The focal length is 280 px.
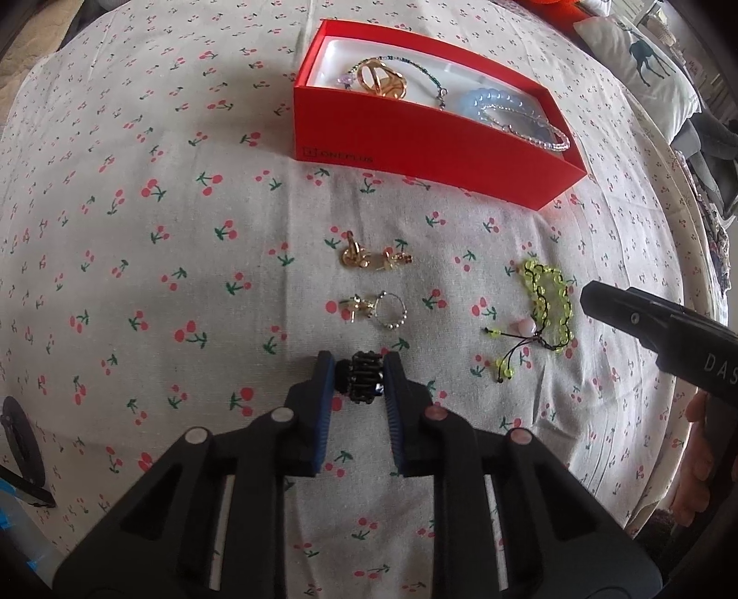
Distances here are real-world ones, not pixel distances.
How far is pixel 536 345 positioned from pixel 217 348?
17.6 cm

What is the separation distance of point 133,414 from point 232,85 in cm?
22.1

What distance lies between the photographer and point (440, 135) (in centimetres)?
12.5

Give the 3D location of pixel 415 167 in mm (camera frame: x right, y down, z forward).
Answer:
(34, -72, 153)

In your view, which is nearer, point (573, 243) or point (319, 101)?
point (319, 101)

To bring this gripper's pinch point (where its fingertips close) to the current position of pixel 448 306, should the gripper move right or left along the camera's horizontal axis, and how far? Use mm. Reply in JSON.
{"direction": "right", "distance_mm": 48}

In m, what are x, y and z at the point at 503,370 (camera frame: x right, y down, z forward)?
(0.081, 0.044, 0.137)

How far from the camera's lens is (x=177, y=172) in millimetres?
131

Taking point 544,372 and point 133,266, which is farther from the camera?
point 544,372

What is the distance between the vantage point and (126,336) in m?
0.110

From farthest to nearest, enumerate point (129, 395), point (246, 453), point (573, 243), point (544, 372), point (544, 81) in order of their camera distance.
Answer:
point (544, 81), point (573, 243), point (544, 372), point (129, 395), point (246, 453)

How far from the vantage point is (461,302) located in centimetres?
14.4

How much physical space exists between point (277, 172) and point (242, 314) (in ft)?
0.260

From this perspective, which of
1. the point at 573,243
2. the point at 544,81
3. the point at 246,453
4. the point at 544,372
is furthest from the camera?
the point at 544,81

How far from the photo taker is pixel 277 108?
15.6cm

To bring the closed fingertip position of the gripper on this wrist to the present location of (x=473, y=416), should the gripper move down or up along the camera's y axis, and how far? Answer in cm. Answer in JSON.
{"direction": "down", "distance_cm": 3.1}

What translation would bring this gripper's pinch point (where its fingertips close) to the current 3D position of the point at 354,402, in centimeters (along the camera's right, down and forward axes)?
(-0.1, 1.6, -0.8)

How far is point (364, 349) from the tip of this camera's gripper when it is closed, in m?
0.008

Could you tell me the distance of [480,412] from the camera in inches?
5.12

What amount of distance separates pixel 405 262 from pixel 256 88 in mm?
162

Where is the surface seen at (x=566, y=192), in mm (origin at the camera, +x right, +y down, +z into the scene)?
(180, -84, 185)

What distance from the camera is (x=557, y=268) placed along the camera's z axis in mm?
161

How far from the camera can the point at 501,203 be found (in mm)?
167

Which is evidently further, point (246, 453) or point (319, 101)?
point (319, 101)

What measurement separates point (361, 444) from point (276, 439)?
0.212 ft

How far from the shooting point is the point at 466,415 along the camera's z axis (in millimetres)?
129

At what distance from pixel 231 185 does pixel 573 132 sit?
0.338m
